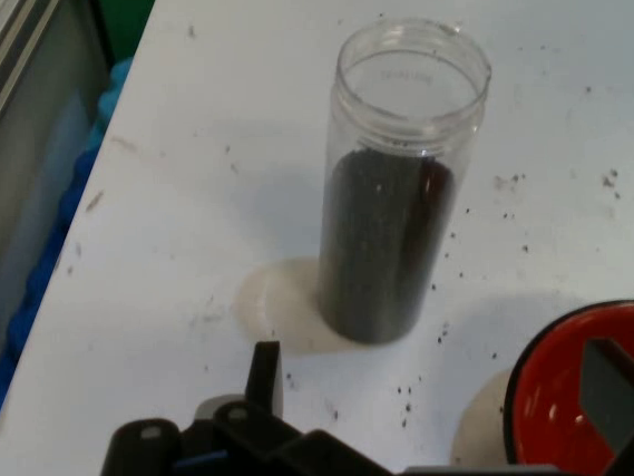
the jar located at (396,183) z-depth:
0.289 m
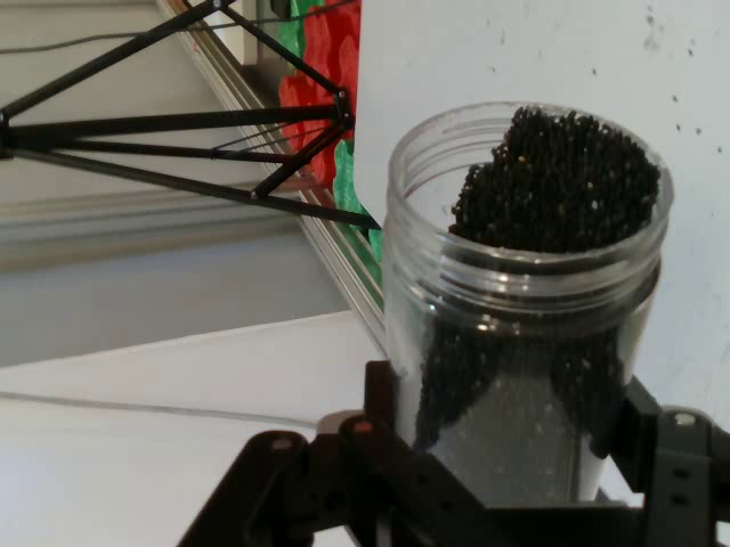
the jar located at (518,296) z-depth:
0.130 m
